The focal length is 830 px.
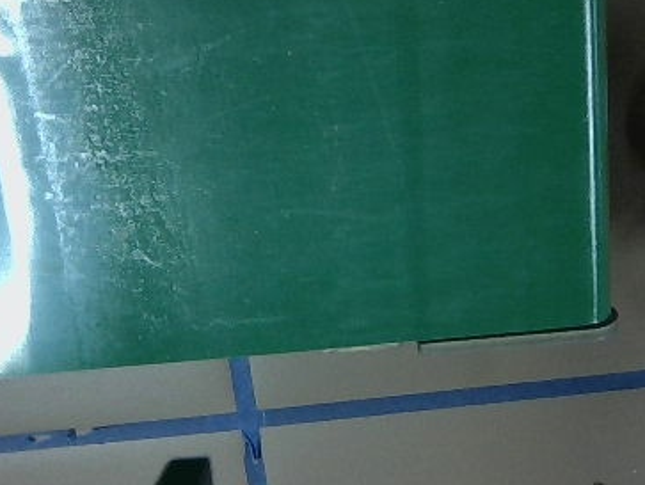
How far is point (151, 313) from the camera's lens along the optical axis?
0.33 meters

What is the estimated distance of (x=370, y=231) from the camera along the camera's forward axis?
31.5 cm

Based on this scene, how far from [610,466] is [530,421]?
5.1 centimetres

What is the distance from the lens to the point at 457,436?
42.9 cm

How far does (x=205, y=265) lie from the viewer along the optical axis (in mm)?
324

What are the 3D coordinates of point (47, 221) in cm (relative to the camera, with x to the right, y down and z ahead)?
(-10.3, -0.8, 32.2)

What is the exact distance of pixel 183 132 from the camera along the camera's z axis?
1.004 feet

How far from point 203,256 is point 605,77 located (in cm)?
16.5

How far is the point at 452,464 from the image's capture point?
1.430 feet

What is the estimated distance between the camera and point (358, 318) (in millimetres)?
328

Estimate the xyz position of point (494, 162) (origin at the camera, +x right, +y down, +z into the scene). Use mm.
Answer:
(64, -30, 302)

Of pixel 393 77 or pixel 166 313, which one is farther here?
pixel 166 313

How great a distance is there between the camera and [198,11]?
28.9cm

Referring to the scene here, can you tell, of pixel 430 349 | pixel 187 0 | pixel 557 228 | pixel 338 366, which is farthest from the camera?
pixel 338 366

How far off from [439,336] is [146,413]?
6.99 inches

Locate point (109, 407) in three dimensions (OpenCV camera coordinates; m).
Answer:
(-0.106, 0.082, 0.434)

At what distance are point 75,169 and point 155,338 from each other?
73mm

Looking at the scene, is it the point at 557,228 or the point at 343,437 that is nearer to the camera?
the point at 557,228

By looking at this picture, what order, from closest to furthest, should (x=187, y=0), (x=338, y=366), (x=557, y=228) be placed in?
(x=187, y=0)
(x=557, y=228)
(x=338, y=366)

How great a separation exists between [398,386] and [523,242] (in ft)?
0.45

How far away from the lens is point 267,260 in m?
0.32

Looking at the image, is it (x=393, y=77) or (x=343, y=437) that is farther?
(x=343, y=437)

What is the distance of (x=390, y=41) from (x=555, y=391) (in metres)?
0.22
